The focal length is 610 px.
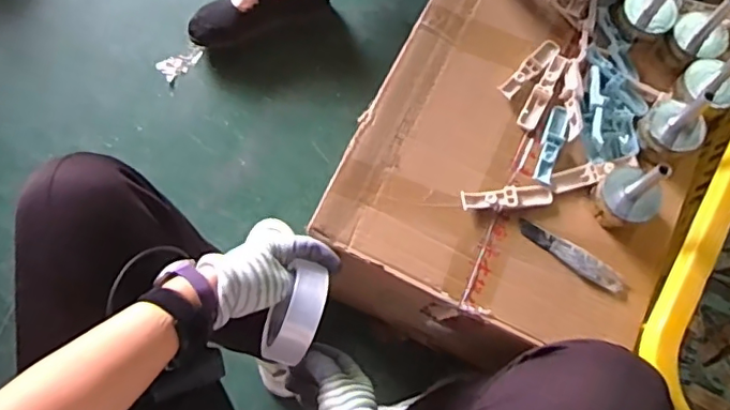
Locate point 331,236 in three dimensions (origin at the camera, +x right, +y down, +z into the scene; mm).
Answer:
(-34, 32, 633)

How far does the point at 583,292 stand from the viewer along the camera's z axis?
64.3cm

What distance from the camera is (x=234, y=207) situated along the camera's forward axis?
983mm

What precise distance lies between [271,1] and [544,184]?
558 mm

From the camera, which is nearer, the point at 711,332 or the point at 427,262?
the point at 427,262

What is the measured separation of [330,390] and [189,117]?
576mm

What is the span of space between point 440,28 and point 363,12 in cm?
40.3

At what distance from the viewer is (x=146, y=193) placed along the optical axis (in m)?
0.576

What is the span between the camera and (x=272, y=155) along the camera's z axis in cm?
99.3

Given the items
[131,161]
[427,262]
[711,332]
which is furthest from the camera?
[131,161]

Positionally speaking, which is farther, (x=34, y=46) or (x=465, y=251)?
(x=34, y=46)

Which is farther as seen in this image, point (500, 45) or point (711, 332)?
point (711, 332)

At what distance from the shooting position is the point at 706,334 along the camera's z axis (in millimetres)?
860

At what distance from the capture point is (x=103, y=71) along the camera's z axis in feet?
3.270

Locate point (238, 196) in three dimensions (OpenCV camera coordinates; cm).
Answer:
(-20.4, -1.4, 98.5)

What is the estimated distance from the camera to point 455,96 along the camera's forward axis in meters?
0.696

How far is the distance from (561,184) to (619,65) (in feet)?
0.526

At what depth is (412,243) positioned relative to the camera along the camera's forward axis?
0.647m

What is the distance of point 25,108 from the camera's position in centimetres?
95.2

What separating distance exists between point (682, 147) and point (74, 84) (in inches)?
34.53

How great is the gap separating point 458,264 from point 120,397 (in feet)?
1.138

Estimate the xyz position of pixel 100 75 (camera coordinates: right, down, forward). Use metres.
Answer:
(-0.435, -0.213, 0.993)

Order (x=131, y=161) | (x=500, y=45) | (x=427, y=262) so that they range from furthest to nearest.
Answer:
(x=131, y=161) > (x=500, y=45) > (x=427, y=262)
